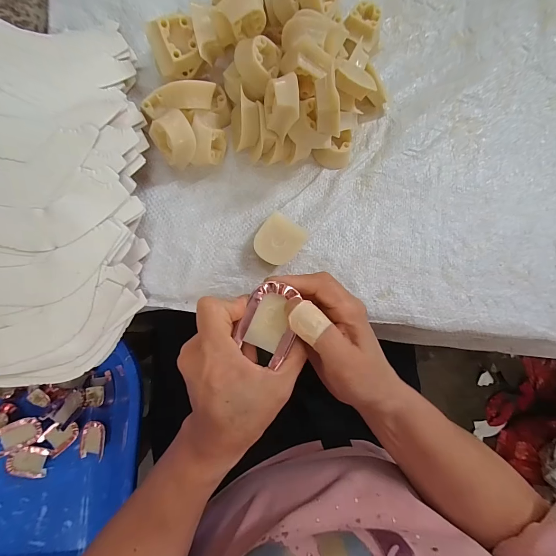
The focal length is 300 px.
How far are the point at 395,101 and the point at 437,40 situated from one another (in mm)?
102

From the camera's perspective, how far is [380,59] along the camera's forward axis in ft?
1.096

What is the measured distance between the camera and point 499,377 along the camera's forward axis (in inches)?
42.03

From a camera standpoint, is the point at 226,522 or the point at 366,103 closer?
the point at 226,522

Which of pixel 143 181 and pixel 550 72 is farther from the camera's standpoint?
pixel 550 72

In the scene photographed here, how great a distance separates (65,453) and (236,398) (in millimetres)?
443

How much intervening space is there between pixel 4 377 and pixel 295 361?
0.233 m

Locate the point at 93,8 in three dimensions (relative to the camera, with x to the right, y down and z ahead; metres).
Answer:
(-0.177, -0.259, 0.290)

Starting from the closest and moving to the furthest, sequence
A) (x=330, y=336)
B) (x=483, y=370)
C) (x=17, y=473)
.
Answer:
(x=330, y=336) < (x=17, y=473) < (x=483, y=370)

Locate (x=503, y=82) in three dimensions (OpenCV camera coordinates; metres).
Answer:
(0.254, -0.220, 0.341)

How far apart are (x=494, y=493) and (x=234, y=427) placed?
215 mm

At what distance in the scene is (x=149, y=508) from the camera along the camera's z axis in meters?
0.213

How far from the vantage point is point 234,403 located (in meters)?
0.189

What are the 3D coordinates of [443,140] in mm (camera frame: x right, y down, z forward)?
(179, -149, 326)

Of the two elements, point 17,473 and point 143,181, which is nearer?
point 143,181

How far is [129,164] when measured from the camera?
0.810 feet

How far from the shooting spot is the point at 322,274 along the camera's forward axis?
215 millimetres

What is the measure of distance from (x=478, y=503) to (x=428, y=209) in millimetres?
258

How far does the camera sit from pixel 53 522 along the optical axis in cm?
45.7

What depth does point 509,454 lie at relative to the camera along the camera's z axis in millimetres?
1015

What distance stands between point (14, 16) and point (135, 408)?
0.408 metres

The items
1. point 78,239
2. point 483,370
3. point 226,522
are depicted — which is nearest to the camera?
point 78,239

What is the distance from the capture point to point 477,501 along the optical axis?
9.10 inches
